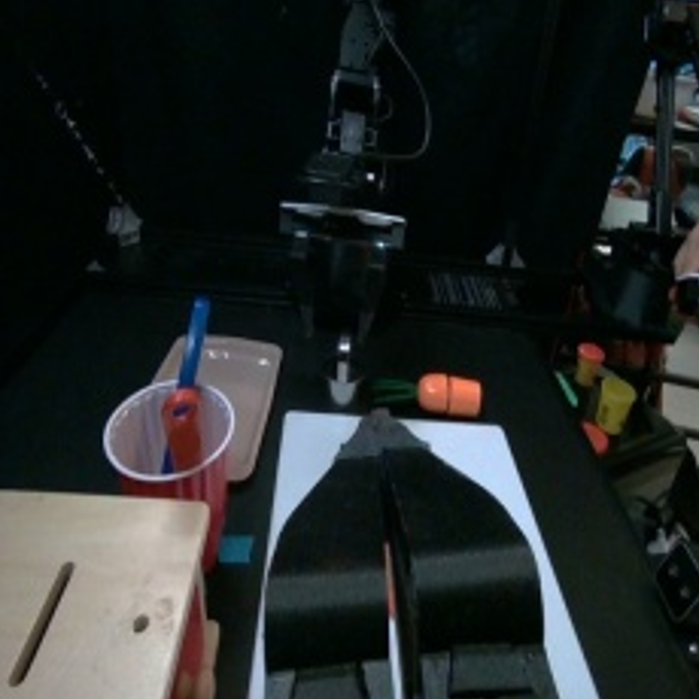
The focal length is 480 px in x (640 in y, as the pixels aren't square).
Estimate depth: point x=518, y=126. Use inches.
33.8 in
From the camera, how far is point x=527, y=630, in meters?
0.069 m
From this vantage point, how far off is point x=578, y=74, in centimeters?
81.2 cm
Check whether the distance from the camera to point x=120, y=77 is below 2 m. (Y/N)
Y
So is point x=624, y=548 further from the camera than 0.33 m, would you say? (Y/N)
Y
